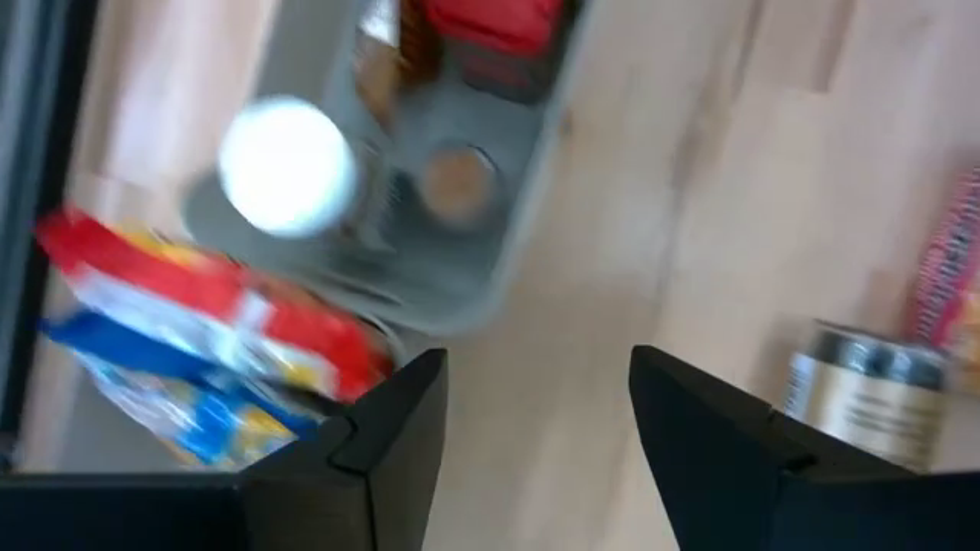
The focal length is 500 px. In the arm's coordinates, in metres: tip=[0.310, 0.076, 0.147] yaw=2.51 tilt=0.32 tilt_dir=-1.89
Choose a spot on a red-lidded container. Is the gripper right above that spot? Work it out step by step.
Red-lidded container: pixel (501, 32)
Where the gripper would land: (545, 303)
Gap right in the picture ≈ -0.015 m
Gap up in the picture ≈ 0.107 m
Picture right, in the arm's axes = (cos(yaw), sin(yaw)) = (cos(2.51), sin(2.51)) = (-0.807, 0.590)
Picture up, in the arm's axes = (-sin(yaw), cos(yaw)) = (-0.590, -0.807)
Move = gap right × picture right + gap up × picture up = -0.015 × (-0.807, 0.590) + 0.107 × (-0.590, -0.807) = (-0.051, -0.095) m
Goal = tip + move = (0.310, 0.076) + (-0.051, -0.095) = (0.259, -0.019) m
Distance to move = √((-0.051)² + (-0.095)²) = 0.108 m
Lined up (within 0.02 m)? 0.108 ≥ 0.02, so no
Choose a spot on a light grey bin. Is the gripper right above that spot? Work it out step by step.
Light grey bin: pixel (431, 285)
Where the gripper would land: (545, 303)
Gap right in the picture ≈ -0.061 m
Gap up in the picture ≈ 0.010 m
Picture right, in the arm's axes = (cos(yaw), sin(yaw)) = (cos(2.51), sin(2.51)) = (-0.807, 0.590)
Picture up, in the arm's axes = (-sin(yaw), cos(yaw)) = (-0.590, -0.807)
Move = gap right × picture right + gap up × picture up = -0.061 × (-0.807, 0.590) + 0.010 × (-0.590, -0.807) = (0.043, -0.044) m
Goal = tip + move = (0.310, 0.076) + (0.043, -0.044) = (0.353, 0.032) m
Distance to move = √(0.043² + (-0.044)²) = 0.062 m
Lined up (within 0.02 m)? 0.062 ≥ 0.02, so no
